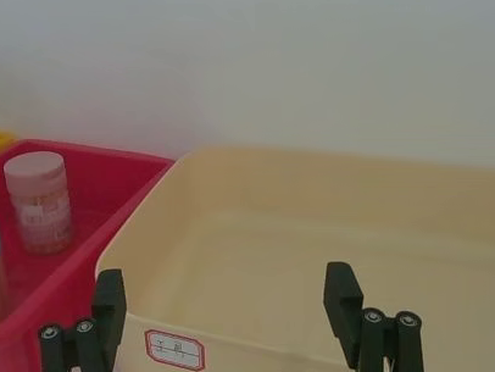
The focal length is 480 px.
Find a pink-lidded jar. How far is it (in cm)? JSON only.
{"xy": [37, 183], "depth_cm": 39.6}
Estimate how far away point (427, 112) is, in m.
0.401
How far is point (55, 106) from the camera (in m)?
0.509
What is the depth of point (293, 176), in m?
0.457
